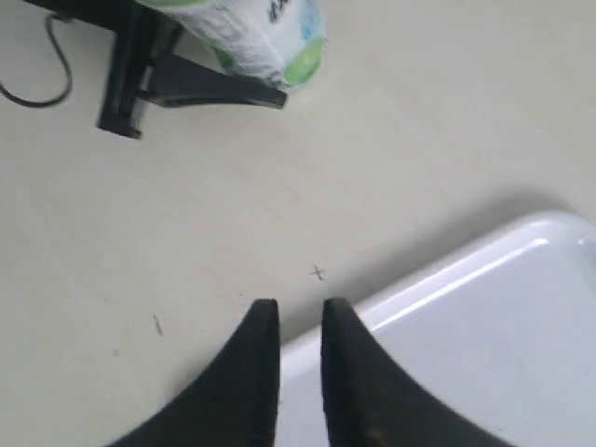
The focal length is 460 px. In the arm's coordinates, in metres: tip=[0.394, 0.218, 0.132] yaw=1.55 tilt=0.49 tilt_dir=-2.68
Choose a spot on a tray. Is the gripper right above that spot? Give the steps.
Tray: at (483, 327)
Going straight down, the gripper lands at: (358, 284)
Gap right in the image ≈ 0.068 m
Gap up in the image ≈ -0.020 m
Image right, in the arm's axes = (cos(yaw), sin(yaw)) = (cos(1.55), sin(1.55)) = (0.021, 1.000)
Image up, in the arm's axes = (-sin(yaw), cos(yaw)) = (-1.000, 0.021)
Move = gap right * image right + gap up * image up = 0.068 * (0.021, 1.000) + (-0.020) * (-1.000, 0.021) = (0.021, 0.068) m
Goal = tip + move = (0.394, 0.218) + (0.021, 0.068) = (0.415, 0.286) m
Length of the move = sqrt(0.021^2 + 0.068^2) = 0.071 m
Lined up (within 0.02 m)? 0.071 >= 0.02, so no
